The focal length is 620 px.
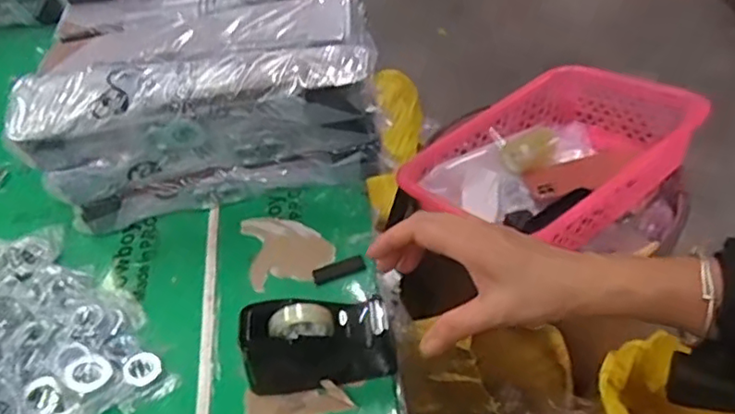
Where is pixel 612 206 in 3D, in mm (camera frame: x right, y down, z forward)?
(297, -1, 751)

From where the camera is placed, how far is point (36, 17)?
0.921 metres

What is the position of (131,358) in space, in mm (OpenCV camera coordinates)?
(-190, 122, 506)

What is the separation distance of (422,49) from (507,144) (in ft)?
4.158

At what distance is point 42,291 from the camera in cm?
56.4

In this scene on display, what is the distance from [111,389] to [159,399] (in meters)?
0.037

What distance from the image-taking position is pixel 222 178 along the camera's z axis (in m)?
0.613

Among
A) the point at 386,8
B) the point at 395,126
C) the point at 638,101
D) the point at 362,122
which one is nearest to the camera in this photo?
the point at 362,122

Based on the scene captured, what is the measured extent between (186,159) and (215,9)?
0.160 meters

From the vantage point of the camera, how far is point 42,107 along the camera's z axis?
20.91 inches

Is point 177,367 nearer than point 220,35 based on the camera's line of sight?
Yes

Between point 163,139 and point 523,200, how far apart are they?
490mm

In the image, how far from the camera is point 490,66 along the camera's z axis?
2.057 m

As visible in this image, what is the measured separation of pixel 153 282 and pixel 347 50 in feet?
0.905

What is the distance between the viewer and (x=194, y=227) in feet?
2.035

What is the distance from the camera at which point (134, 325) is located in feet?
1.767

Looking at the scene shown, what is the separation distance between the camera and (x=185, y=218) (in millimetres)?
627

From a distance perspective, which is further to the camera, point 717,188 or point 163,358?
point 717,188

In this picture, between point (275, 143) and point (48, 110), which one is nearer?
point (48, 110)

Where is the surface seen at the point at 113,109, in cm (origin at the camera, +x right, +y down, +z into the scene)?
(-21.4, -8.2, 52.9)

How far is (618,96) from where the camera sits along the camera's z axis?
86.4 centimetres

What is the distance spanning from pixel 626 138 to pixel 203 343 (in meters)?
0.652

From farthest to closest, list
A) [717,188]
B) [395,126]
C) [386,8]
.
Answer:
[386,8], [717,188], [395,126]
